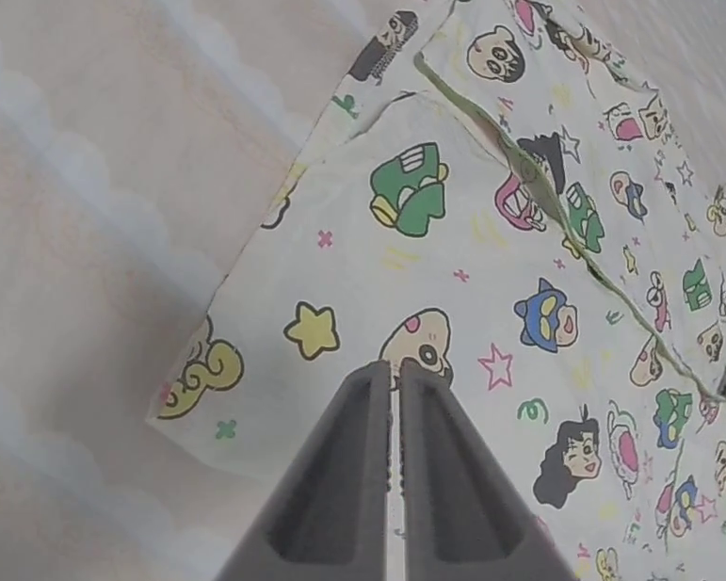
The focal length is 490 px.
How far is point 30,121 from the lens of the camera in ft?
0.464

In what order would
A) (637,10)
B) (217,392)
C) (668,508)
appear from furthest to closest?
1. (637,10)
2. (668,508)
3. (217,392)

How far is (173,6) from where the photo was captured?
17.1cm

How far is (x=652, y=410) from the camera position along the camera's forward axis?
33.5 cm

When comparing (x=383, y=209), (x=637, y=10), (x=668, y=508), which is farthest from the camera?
(x=637, y=10)

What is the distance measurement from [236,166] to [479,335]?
0.141m

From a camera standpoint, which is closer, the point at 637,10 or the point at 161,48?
the point at 161,48

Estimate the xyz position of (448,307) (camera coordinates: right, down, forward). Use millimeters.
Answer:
(40, 9, 235)

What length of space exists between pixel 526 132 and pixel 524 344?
12.6 cm

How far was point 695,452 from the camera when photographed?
14.64 inches

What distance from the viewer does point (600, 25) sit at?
0.386 meters

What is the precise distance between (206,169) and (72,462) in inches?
4.41

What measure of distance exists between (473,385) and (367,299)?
0.232 feet

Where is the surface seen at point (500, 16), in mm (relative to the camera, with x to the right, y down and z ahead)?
(95, -182, 287)

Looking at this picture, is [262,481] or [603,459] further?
[603,459]

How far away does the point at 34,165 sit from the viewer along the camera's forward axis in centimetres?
14.3

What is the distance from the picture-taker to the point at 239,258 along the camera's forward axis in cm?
18.4

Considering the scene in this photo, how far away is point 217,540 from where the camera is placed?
0.564ft

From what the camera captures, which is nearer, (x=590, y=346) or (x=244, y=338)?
(x=244, y=338)

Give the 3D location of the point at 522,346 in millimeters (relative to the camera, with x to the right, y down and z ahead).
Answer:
(84, 33, 261)

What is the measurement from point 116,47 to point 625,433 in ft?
1.176

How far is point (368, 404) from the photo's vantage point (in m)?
0.093

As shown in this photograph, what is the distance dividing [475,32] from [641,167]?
0.684 ft
